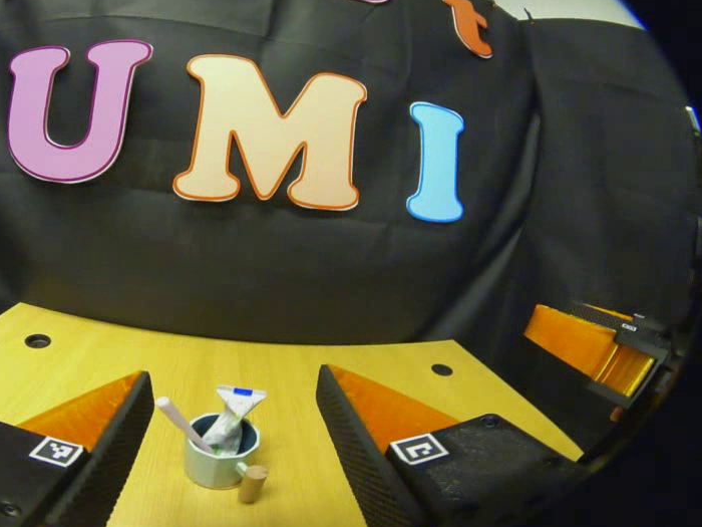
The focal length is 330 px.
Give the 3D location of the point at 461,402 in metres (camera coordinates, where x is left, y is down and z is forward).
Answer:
(-0.256, 0.319, 0.588)

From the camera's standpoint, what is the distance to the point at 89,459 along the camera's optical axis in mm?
52

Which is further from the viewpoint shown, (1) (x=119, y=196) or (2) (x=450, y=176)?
(2) (x=450, y=176)

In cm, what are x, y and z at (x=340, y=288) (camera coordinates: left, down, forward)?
(2.1, 6.0, 68.7)

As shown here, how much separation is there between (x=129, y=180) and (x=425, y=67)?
0.70 m

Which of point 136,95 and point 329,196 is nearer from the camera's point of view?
point 136,95

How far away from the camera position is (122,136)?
0.38 m

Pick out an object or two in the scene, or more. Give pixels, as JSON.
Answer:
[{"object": "stubby wooden handle", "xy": [253, 483]}, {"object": "toothbrush", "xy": [181, 421]}, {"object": "yellow wooden desktop", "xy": [288, 520]}, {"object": "crumpled toothpaste tube", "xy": [234, 413]}]

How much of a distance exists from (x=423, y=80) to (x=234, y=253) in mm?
607

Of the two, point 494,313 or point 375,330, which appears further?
point 494,313

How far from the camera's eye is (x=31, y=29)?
20.1 cm

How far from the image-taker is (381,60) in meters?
0.57

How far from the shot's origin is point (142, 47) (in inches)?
13.29

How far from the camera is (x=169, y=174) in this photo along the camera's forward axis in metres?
0.46

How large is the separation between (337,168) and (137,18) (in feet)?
1.69

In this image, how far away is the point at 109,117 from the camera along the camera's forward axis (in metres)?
0.36

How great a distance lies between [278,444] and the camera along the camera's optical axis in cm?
39.5

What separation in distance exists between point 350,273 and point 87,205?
0.54 m
